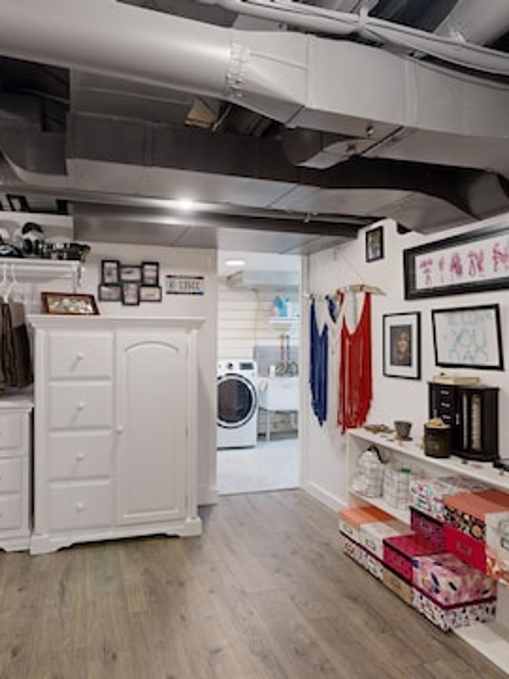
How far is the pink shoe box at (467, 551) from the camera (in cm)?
203.2
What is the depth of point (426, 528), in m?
2.308
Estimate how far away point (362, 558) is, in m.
2.662
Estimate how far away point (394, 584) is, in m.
2.369
